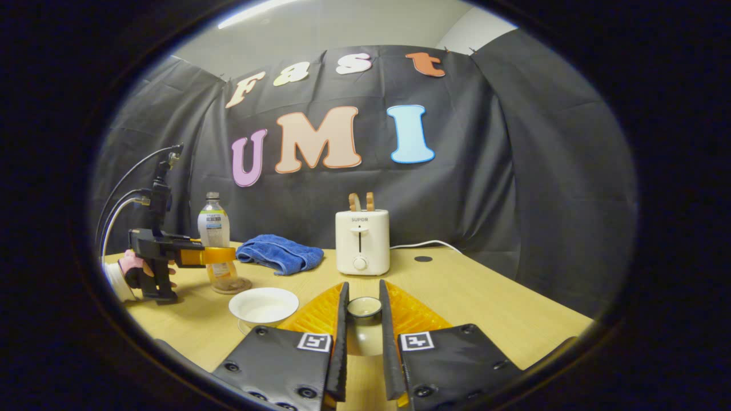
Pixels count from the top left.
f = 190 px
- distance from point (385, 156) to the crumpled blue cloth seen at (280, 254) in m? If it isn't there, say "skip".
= 0.584
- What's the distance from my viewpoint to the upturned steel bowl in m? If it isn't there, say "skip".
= skip
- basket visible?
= No.
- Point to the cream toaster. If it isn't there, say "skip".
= (362, 242)
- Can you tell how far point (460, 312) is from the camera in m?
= 0.225
